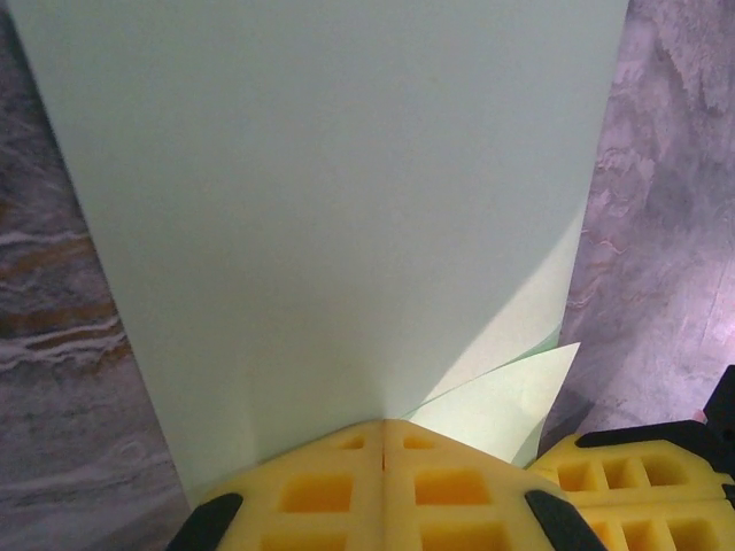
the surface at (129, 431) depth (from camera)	5.9 centimetres
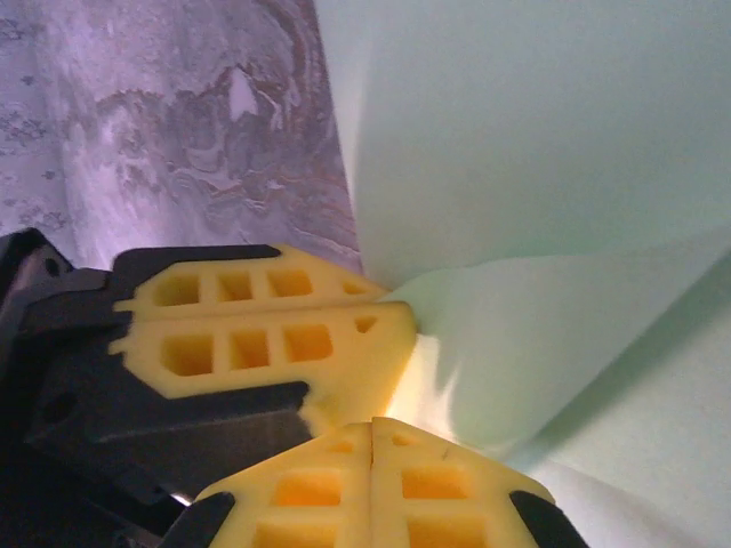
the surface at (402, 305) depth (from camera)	10.7 centimetres
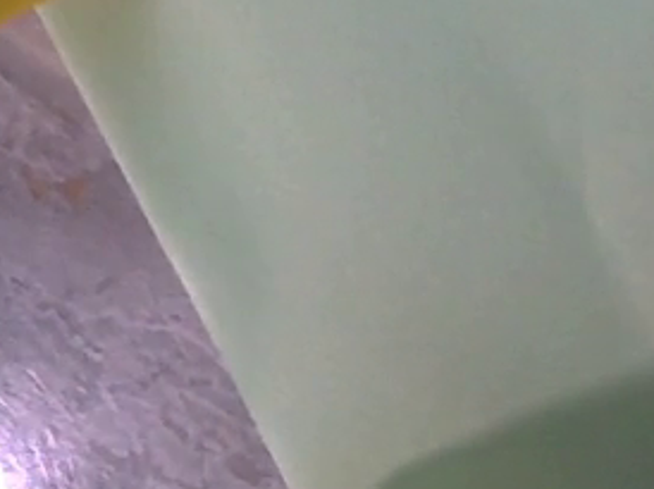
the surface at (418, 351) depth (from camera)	8.4 centimetres
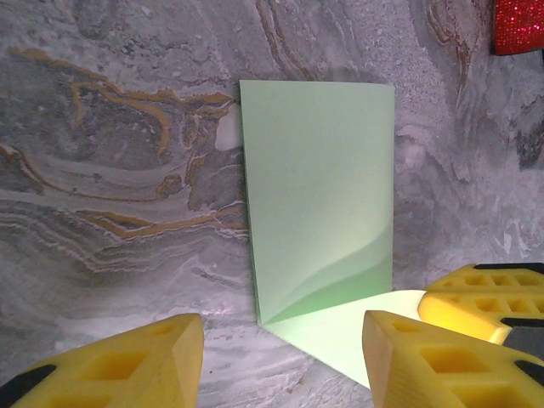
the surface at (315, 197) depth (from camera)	15.2 centimetres
